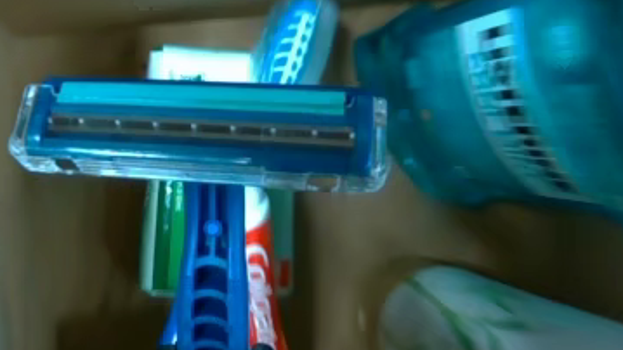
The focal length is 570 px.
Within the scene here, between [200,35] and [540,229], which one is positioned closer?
[200,35]

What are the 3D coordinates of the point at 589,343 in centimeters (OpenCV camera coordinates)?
(6.6, 4.1, 14.7)

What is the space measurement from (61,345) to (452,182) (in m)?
0.16

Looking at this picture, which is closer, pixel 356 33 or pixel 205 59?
pixel 205 59

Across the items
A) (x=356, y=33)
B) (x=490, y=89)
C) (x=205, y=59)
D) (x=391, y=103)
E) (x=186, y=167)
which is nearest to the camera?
(x=186, y=167)

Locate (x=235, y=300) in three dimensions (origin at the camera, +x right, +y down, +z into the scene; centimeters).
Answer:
(-1.2, 2.0, 8.8)

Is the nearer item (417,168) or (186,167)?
(186,167)

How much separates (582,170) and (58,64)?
0.17m

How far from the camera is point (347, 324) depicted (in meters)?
0.24

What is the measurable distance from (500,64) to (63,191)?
15.5cm

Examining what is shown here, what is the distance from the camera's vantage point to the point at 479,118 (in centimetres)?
17.2

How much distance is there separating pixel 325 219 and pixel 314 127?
0.507 feet

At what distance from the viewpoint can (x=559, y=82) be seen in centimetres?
13.9

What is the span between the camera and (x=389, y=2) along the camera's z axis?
0.23 m

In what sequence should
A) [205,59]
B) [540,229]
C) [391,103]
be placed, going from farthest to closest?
[540,229] > [391,103] > [205,59]

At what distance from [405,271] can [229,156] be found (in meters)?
0.18

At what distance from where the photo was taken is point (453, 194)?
23.0 cm

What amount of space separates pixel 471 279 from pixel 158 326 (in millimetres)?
118

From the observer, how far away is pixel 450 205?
0.26 metres

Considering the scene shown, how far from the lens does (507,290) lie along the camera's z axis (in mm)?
190

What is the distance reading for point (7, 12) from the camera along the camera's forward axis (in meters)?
0.16

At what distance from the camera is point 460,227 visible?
10.23 inches

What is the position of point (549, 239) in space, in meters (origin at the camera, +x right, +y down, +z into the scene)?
(0.106, 0.029, 0.275)
